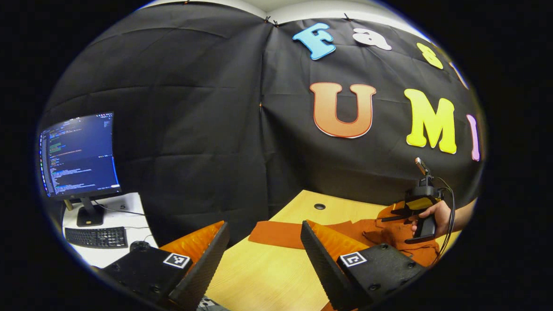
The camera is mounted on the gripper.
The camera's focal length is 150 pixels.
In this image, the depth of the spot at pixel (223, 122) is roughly 0.670 metres.
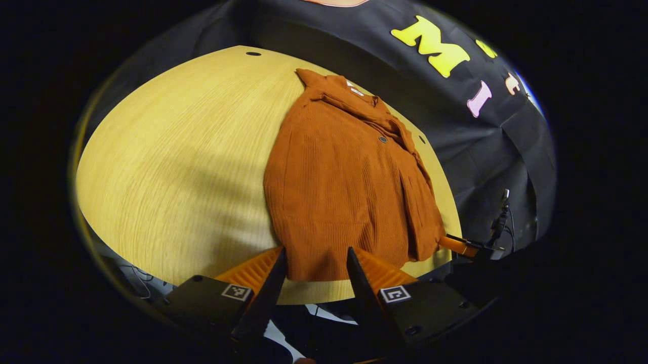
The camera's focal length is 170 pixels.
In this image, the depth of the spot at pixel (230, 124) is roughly 0.161 metres.
